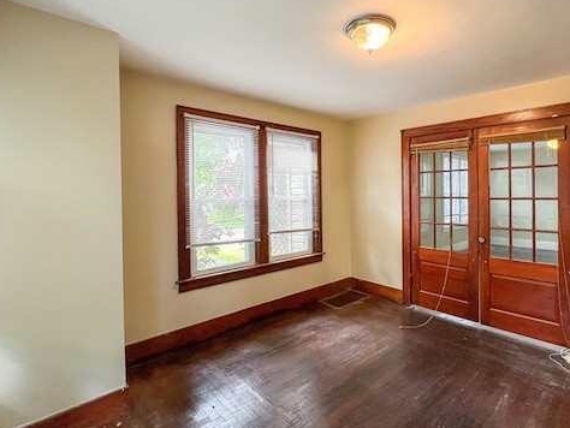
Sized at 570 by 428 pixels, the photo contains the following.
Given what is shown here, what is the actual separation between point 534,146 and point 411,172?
132 centimetres

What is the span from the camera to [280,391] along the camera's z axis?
2298mm

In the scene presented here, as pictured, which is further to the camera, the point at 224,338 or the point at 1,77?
the point at 224,338

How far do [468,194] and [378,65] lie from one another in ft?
5.99

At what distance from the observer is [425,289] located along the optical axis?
357 centimetres

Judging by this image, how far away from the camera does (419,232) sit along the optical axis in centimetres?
360

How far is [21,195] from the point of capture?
6.13 ft

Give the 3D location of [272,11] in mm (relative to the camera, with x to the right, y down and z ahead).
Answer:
(-63, -1213, 1678)

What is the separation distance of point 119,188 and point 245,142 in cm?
157

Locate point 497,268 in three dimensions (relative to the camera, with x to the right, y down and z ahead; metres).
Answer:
(2.29, 0.58, 2.90)

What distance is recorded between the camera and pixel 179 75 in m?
2.78

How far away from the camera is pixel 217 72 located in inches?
105

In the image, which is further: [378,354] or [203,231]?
[203,231]

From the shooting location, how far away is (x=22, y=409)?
6.37ft

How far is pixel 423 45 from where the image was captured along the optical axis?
1941 mm

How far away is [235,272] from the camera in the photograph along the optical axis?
3.39m

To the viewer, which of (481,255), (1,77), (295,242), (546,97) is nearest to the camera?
(1,77)

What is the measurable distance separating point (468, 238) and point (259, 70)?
9.39ft

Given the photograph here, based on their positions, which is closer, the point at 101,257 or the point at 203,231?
the point at 101,257

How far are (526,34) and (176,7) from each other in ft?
7.46

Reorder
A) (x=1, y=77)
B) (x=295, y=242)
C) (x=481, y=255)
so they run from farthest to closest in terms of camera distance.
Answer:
(x=295, y=242) > (x=481, y=255) > (x=1, y=77)

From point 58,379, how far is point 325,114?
12.1ft

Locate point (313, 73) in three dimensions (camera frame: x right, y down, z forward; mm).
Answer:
(279, -1299, 2583)
